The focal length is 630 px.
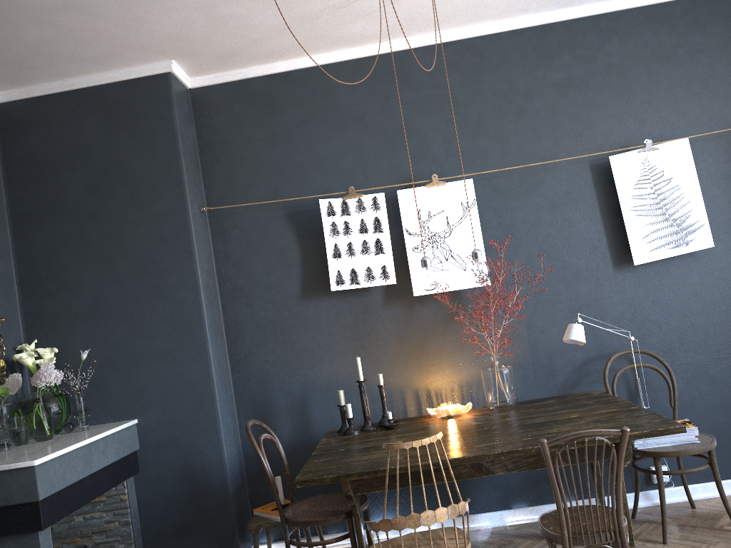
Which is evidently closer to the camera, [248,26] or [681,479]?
[248,26]

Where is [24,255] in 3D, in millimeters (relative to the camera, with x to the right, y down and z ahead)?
(-2010, -171, 3732)

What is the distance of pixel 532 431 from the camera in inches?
112

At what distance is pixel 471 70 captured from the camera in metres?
3.90

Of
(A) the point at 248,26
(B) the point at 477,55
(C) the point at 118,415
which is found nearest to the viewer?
(A) the point at 248,26

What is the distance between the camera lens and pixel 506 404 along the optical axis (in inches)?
137

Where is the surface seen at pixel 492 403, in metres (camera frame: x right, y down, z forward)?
(0.70, 0.66, 3.51)

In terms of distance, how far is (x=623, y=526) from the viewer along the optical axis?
2.39m

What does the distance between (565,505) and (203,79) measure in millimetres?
3195

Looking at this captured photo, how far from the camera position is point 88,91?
3744 mm

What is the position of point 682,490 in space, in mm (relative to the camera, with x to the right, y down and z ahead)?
(1850, 1204, 3691)

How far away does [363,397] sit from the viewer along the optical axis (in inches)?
139

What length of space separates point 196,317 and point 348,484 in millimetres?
1434

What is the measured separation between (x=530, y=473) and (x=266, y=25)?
2.98 meters

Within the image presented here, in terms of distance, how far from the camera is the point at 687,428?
3244mm

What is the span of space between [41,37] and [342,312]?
85.7 inches

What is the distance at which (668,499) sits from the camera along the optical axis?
3691mm

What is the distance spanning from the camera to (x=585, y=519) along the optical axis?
8.45 feet

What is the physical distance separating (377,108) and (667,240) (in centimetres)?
189

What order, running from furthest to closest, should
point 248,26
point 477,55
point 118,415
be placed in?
point 477,55 > point 118,415 > point 248,26

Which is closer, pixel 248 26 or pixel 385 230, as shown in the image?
pixel 248 26

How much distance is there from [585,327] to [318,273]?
5.38 feet
